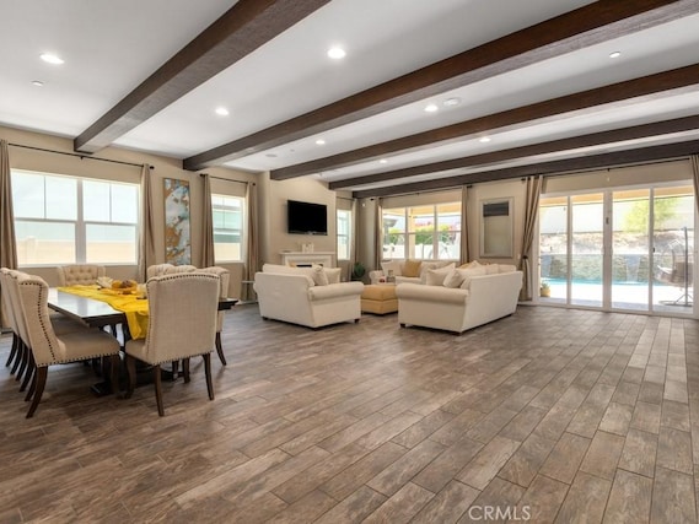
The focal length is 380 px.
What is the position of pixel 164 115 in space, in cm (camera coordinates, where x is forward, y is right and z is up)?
(483, -235, 185)

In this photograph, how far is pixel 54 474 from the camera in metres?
1.90

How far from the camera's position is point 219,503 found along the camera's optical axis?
1.67m

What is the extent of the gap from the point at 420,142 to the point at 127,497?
5.14 m

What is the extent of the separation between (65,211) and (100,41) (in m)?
3.81

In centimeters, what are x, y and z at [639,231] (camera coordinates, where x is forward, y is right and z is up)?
(659, 510, 54)

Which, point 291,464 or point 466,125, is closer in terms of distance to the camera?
point 291,464

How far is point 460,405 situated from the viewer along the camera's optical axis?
2.71 metres

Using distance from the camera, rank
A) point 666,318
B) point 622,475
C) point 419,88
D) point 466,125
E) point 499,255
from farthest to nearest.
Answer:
point 499,255
point 666,318
point 466,125
point 419,88
point 622,475

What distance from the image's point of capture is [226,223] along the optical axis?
790 cm

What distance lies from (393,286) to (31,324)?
5328mm

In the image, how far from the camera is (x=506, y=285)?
19.7 feet

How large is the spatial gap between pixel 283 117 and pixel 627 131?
4726 millimetres

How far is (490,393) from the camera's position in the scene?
9.65ft

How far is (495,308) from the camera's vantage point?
583 cm

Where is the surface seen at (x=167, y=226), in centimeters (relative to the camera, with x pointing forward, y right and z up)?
(680, -325, 64)

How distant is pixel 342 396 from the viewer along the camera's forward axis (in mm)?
2886

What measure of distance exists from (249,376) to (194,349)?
29.0 inches

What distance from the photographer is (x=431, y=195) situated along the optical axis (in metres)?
9.54

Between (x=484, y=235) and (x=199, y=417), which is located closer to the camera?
(x=199, y=417)

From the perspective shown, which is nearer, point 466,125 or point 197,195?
point 466,125

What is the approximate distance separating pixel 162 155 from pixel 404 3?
5.64 m

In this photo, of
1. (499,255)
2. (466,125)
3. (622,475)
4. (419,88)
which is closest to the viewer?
(622,475)
